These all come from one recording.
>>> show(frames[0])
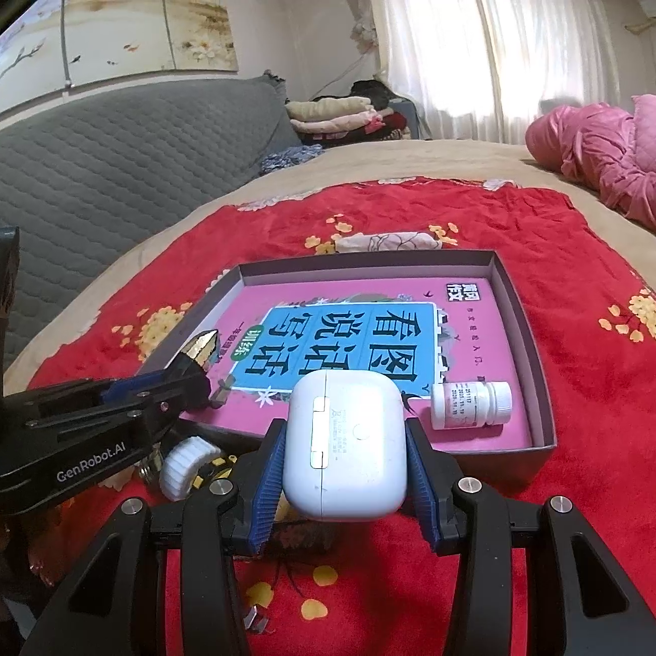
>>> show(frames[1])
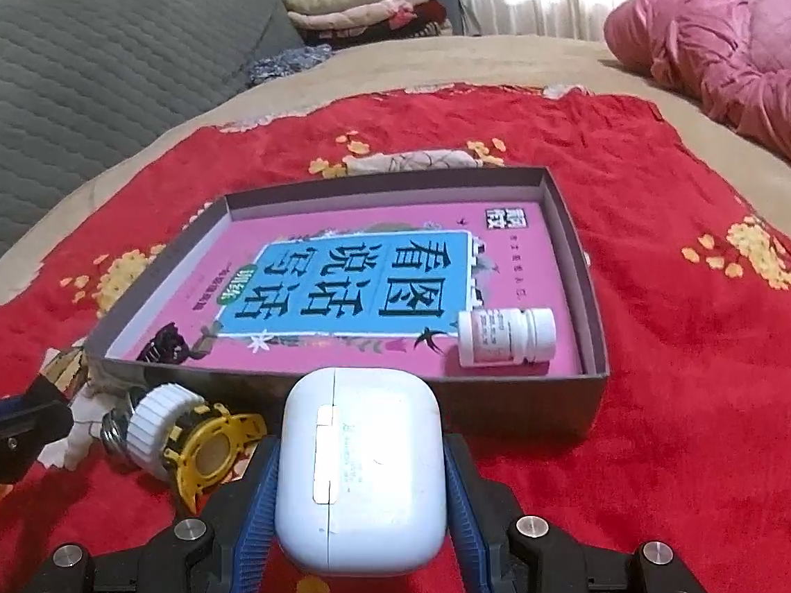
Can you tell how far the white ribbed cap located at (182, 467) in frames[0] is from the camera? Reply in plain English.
The camera is 150 mm from the white ribbed cap located at (182, 467) in frames[0].
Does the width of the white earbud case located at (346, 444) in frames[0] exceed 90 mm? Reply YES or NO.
NO
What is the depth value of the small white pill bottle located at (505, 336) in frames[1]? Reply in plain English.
It's roughly 187 mm from the lens.
